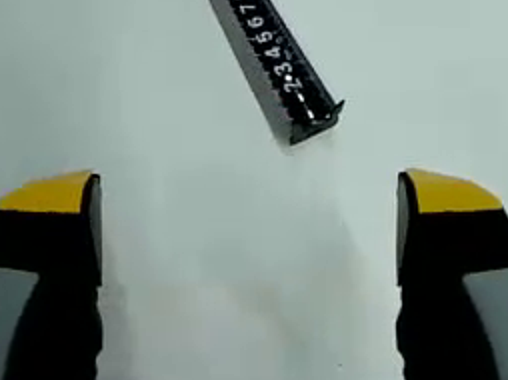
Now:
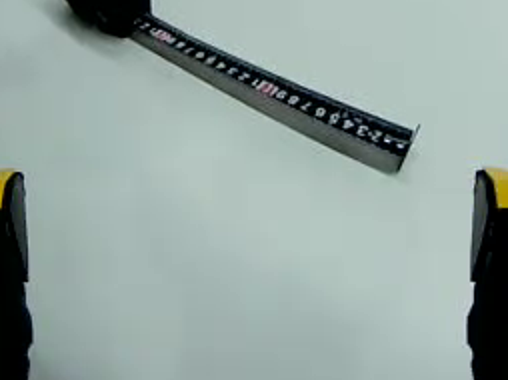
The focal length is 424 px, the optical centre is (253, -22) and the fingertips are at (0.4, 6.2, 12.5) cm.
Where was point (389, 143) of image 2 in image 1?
[300, 104]
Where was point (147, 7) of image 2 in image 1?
out of view
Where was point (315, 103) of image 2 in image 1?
[259, 8]
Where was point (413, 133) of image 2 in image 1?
[335, 107]
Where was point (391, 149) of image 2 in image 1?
[295, 112]
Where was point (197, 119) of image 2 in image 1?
out of view
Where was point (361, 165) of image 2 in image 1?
[260, 113]
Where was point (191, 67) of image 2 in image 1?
out of view
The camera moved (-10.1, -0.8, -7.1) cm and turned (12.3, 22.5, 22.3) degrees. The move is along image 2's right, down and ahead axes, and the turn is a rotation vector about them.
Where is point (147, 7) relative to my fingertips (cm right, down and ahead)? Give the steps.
Match in image 1: out of view, so can't triangulate
Estimated depth ≈ 34.2 cm
Right of the camera ≈ -8.8 cm
Down from the camera ≈ 2.4 cm
From the fingertips = (right, down, depth) - fingertips = (-8.8, 2.4, 34.2) - (0.4, 6.2, 12.5) = (-9.2, -3.8, 21.7) cm
Would the fingertips close on that exact spot? no
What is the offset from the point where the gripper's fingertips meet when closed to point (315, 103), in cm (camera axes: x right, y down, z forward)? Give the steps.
Match in image 1: (259, 8)
Lens distortion: small
With the camera's turn undone = (259, 8) rotated by (-12.3, -22.5, -22.3) degrees = (117, 136)
Disparity in x = 117 - 315 = -198 px
Pixels from centre = 117 - 253 = -136 px
Depth = (focal length * move right - pixels from centre * move ahead) / disparity = (424 * (-10.1) - (-136) * (-7.1)) / (-198) = (-4282.4 - 965.6) / (-198) = -5248 / (-198) = 26.5 cm
Right of the camera ≈ 4.0 cm
Down from the camera ≈ 8.1 cm
From the fingertips = (right, down, depth) - fingertips = (4.0, 8.1, 26.5) - (0.4, 6.2, 12.5) = (3.6, 1.9, 14.0) cm
Would the fingertips close on that exact spot? no
